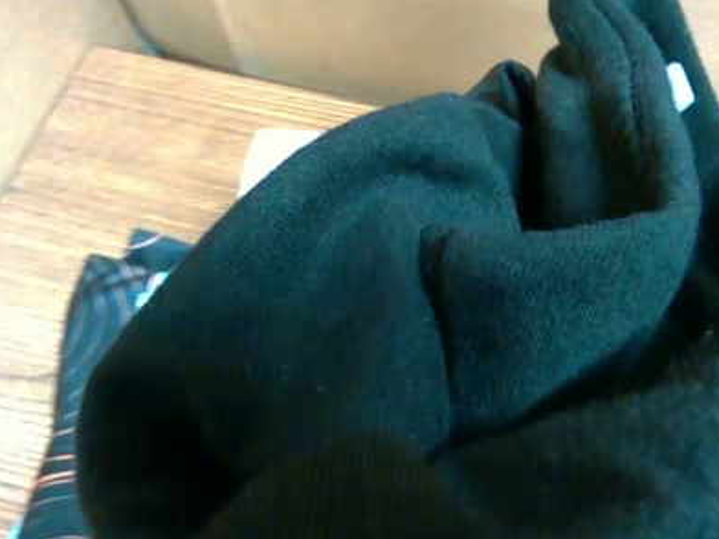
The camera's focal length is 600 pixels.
> Along the viewing direction, how far away is the spot at (250, 503)?
A. 0.07 m
B. 0.15 m
A
> The spot at (294, 530) — depth?
A. 0.14 m
B. 0.07 m
C. 0.03 m
D. 0.29 m
B
> Tell me the distance from the camera to the spot at (142, 11).
A. 0.49 m
B. 1.17 m
C. 0.76 m
D. 1.81 m
A
